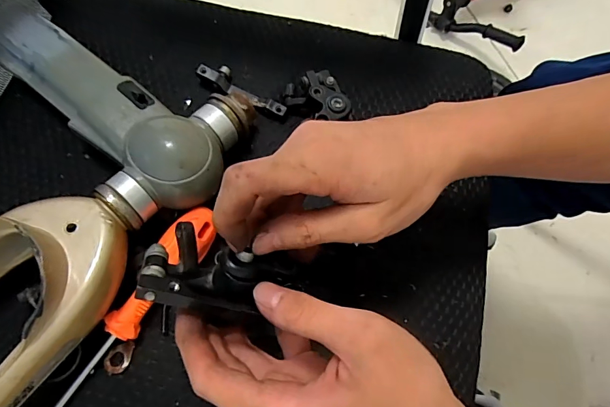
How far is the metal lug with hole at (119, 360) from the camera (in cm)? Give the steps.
Opposite edges: (130, 341), (109, 374)
Actual span: about 2.7 cm
Span in the image = sqrt((130 - 109)^2 + (374 - 341)^2) = 39 px
Focal length: about 390 px
Distance = focal length * actual span / span in the image = 390 * 2.7 / 39 = 27.0 cm
